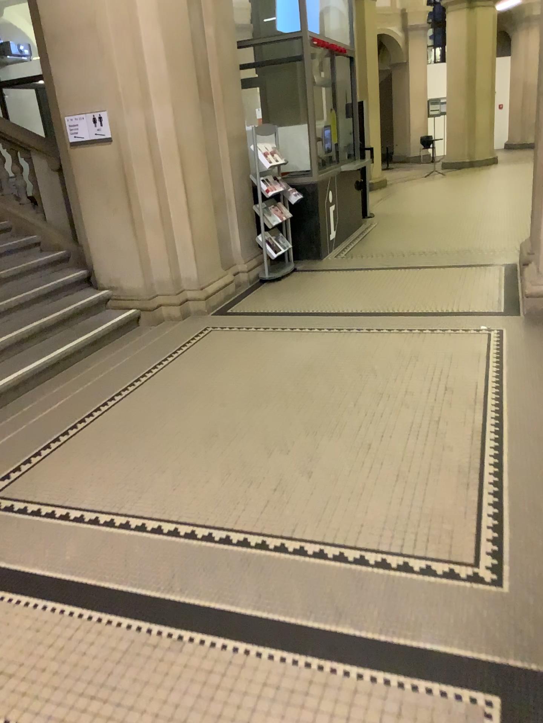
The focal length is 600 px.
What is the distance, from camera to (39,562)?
7.99 feet

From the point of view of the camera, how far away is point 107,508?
8.98ft

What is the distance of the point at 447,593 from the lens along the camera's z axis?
2.05 metres

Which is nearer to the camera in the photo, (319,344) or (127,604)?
(127,604)

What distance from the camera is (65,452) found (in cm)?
330

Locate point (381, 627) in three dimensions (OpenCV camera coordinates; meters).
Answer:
(0.36, 0.88, 1.94)

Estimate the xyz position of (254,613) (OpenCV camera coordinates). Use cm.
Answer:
(-5, 89, 204)

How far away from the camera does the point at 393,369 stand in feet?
12.9

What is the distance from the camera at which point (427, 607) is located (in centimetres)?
200

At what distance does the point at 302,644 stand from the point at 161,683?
0.45 metres

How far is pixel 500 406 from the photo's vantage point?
10.7ft

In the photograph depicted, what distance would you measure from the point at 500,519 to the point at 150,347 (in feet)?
10.3

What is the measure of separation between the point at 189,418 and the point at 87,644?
5.45 feet

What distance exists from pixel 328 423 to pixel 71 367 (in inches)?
86.8

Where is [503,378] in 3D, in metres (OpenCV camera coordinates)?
(1.41, 0.15, 3.62)

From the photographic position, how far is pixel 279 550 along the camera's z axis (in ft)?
7.72

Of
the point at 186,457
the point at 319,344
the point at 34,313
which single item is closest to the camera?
the point at 186,457

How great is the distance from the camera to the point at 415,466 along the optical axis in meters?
2.81

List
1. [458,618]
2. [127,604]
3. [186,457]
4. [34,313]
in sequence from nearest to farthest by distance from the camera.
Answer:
[458,618] < [127,604] < [186,457] < [34,313]

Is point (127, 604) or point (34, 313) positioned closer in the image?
point (127, 604)

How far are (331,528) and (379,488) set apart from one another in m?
0.35

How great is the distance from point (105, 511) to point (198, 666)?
3.40ft
